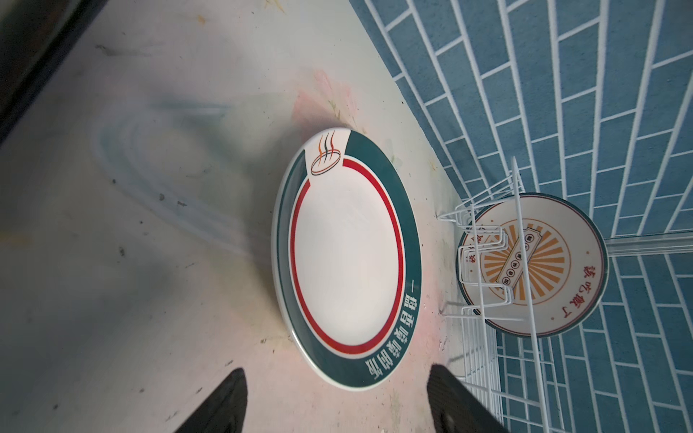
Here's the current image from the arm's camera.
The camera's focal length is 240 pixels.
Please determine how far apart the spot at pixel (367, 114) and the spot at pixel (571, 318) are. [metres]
About 0.354 m
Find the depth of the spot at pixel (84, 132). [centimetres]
About 10.2 cm
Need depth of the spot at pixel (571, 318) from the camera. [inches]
About 12.3 in
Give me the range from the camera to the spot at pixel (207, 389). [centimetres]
About 12.5 cm
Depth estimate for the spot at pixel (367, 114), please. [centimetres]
About 27.7 cm
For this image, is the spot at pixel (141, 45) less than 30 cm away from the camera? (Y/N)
Y
